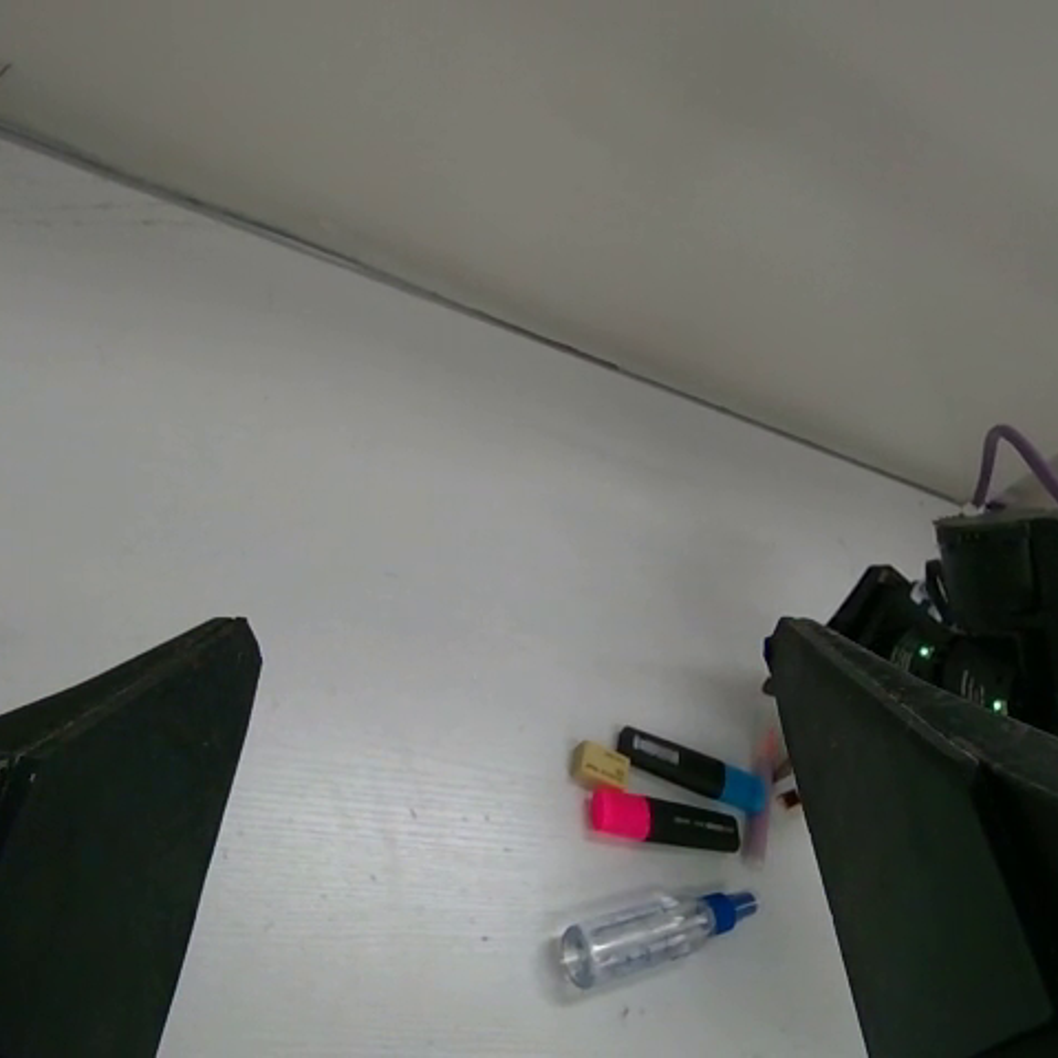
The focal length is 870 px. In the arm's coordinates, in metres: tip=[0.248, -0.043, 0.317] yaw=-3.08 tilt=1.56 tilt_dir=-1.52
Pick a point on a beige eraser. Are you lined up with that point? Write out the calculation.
Beige eraser: at (596, 765)
Going straight down, the gripper lands at: (190, 983)
Error right in the image ≈ 0.202 m
Error up in the image ≈ 0.135 m
Image right, in the arm's axes = (cos(yaw), sin(yaw)) = (cos(-3.08), sin(-3.08)) = (-0.998, -0.062)
Image up, in the arm's axes = (-sin(yaw), cos(yaw)) = (0.062, -0.998)
Move = error right × image right + error up × image up = 0.202 × (-0.998, -0.062) + 0.135 × (0.062, -0.998) = (-0.193, -0.147) m
New position = tip + move = (0.248, -0.043) + (-0.193, -0.147) = (0.055, -0.190) m
Length of the move = √((-0.193)² + (-0.147)²) = 0.243 m
Lined up (within 0.02 m)? 0.243 ≥ 0.02, so no
